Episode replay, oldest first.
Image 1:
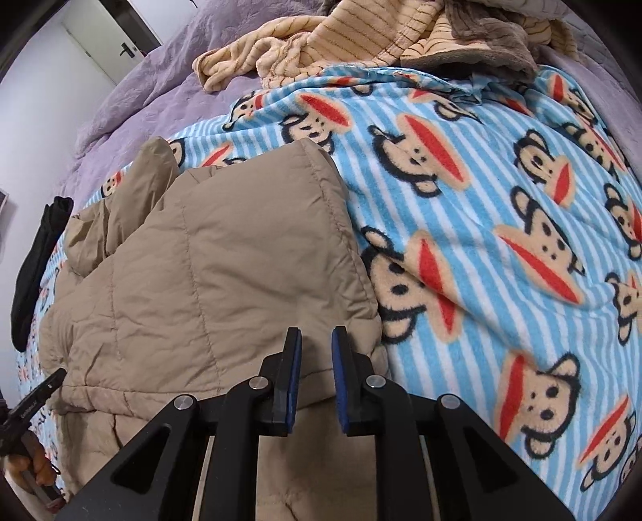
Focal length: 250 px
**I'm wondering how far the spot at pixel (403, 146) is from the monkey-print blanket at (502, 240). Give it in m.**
Around 0.102 meters.

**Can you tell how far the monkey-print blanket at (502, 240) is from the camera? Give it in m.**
Looks like 0.119 meters.

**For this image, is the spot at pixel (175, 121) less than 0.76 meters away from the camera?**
Yes

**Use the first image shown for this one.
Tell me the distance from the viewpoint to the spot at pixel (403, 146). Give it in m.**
Its depth is about 0.165 meters.

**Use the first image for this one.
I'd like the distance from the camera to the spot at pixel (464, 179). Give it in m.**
It's 0.141 meters away.

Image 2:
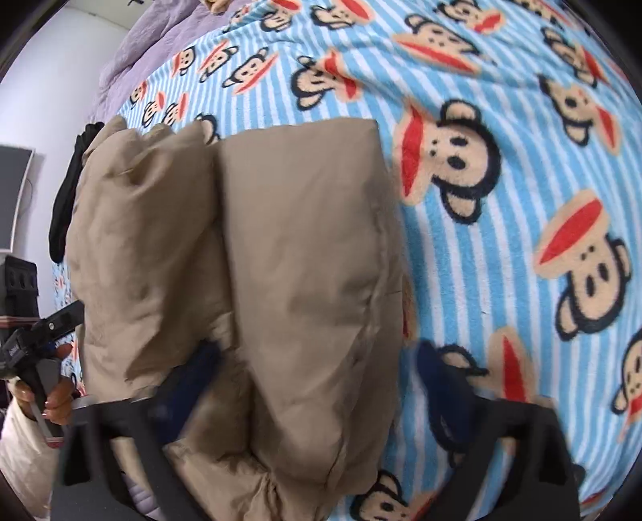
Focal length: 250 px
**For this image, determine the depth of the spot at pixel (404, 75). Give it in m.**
Depth: 0.125 meters.

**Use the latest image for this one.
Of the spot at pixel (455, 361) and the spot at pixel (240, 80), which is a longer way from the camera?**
I think the spot at pixel (240, 80).

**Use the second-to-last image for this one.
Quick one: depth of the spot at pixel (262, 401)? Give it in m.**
0.069 meters from the camera.

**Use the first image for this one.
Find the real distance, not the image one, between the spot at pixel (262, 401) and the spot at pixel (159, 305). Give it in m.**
That's roughly 0.115 meters.

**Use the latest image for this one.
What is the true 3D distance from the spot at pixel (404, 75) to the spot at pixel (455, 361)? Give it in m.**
Close to 0.193 meters.

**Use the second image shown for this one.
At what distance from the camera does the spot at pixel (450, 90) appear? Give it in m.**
0.109 meters or so.

